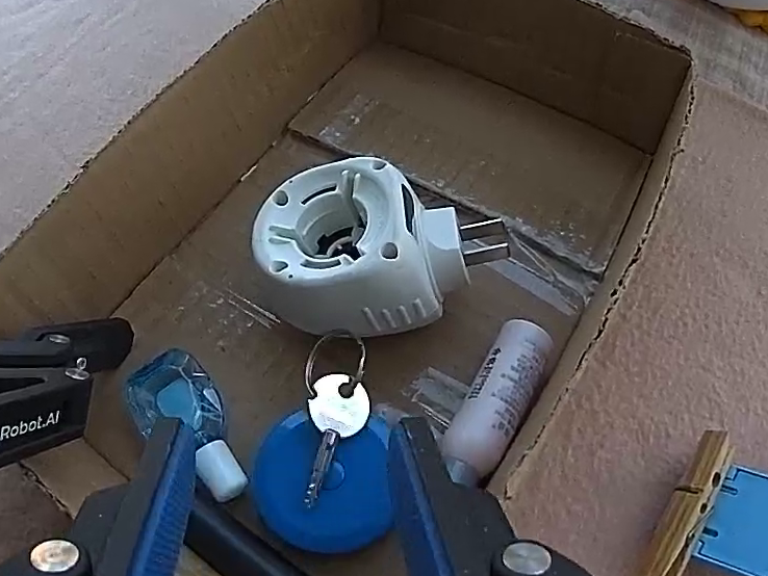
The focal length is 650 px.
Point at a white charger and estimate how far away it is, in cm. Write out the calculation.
Position in the image: (369, 239)
Edges: (362, 158), (396, 332)
Span in the image = √((396 - 362)² + (332 - 158)²) = 177 px
Actual span ≈ 5.9 cm
Depth = focal length · actual span / span in the image = 650 · 5.9 / 177 = 21.7 cm
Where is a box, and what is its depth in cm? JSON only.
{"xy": [520, 103], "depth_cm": 28.6}
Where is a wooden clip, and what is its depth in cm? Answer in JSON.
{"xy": [670, 549], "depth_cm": 16.7}
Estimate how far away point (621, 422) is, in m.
0.209
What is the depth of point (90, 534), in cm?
8.4
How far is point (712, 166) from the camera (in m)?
0.259
